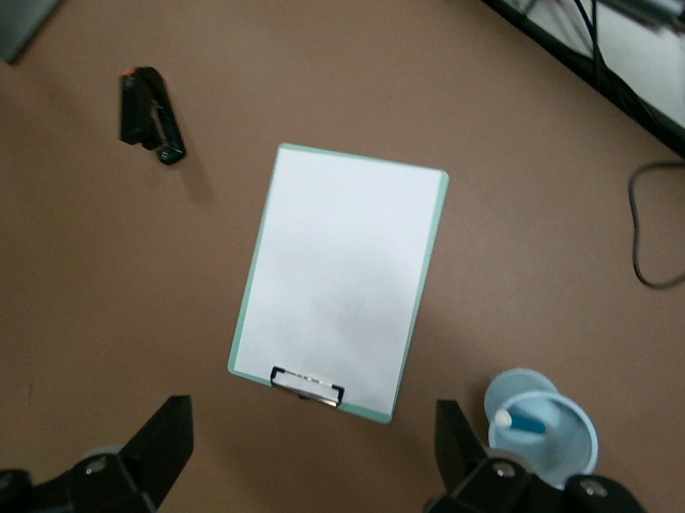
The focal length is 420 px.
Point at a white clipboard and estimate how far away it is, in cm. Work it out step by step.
Pixel: (337, 281)
Opposite edges: (307, 399), (365, 157)
Size in the image = sqrt((365 - 307)**2 + (399 - 157)**2) = 249 px
Physical size ~ 30.8 cm
Distance = focal length * physical size / size in the image = 420 * 30.8 / 249 = 52.0 cm
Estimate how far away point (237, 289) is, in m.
0.55
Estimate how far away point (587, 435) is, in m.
0.36
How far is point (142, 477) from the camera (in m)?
0.11
